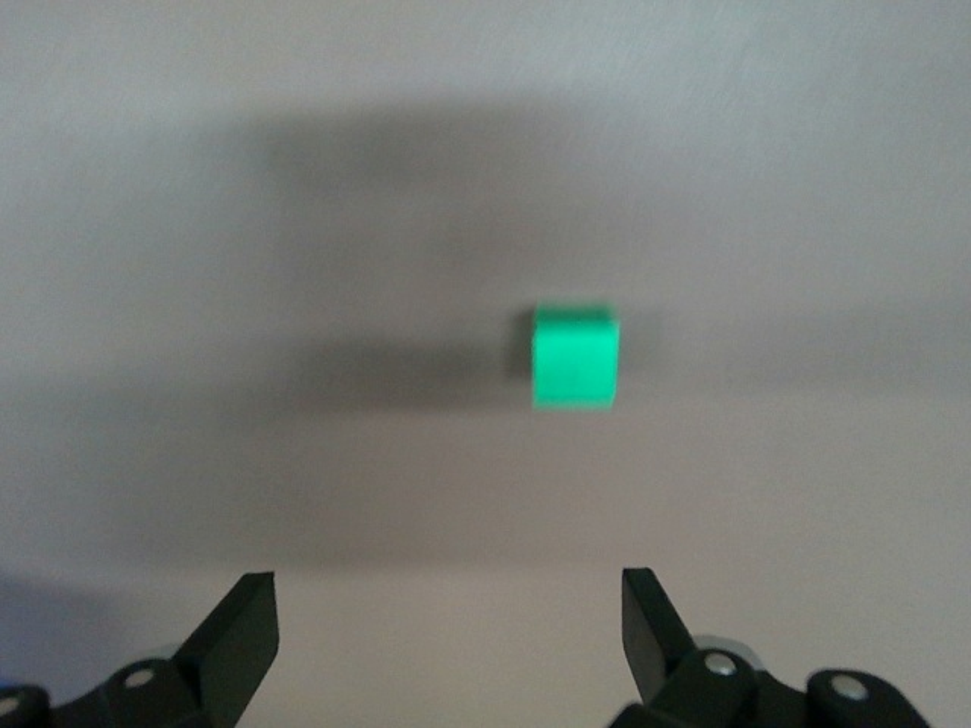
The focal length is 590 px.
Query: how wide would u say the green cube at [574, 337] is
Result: Best guess: 3.6 centimetres.
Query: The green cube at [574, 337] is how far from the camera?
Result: 24.8 centimetres.
